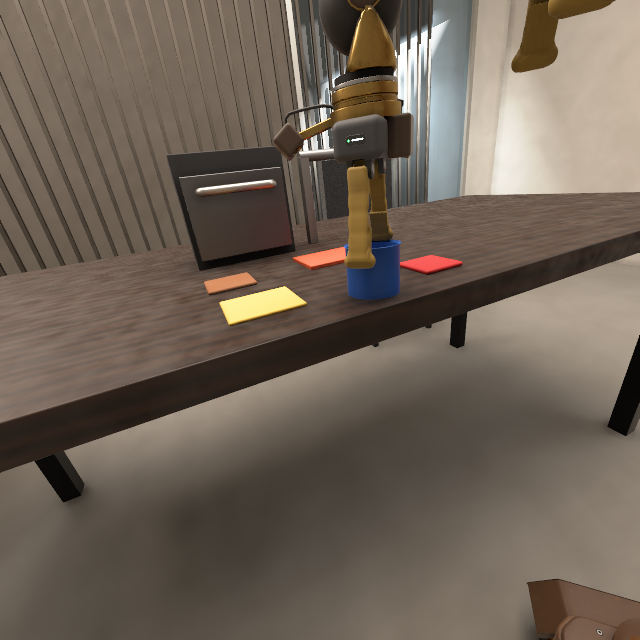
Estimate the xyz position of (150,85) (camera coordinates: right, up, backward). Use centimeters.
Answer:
(-102.9, 142.3, -185.0)

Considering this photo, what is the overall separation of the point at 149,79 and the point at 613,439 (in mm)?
2874

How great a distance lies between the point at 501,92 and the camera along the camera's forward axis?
3081 millimetres

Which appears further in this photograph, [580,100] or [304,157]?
[580,100]

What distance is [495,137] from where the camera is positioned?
3240 millimetres

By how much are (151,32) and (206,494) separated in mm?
2545

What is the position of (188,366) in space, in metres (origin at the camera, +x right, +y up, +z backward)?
(-0.124, -0.044, -0.286)

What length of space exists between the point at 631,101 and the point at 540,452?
2886mm

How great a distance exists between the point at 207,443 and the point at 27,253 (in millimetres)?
1822

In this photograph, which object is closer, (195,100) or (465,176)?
(195,100)

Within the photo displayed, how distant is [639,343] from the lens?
955mm

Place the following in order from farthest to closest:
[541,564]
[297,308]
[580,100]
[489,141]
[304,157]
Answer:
[489,141] > [580,100] > [541,564] > [304,157] > [297,308]

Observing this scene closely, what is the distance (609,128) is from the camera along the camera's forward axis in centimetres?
242.4

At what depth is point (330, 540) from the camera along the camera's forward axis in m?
0.863

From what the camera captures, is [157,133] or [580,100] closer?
[157,133]

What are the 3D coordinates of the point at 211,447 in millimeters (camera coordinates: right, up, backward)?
(-439, -516, -1234)

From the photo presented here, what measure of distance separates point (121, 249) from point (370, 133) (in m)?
2.388

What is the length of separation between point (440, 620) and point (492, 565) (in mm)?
191

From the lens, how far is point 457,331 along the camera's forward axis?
164.9cm

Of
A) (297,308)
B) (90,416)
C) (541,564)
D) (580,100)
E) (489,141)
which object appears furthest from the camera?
(489,141)

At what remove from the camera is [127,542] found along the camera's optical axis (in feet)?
3.034

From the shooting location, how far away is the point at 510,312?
200.6cm

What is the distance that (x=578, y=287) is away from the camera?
224.2 cm
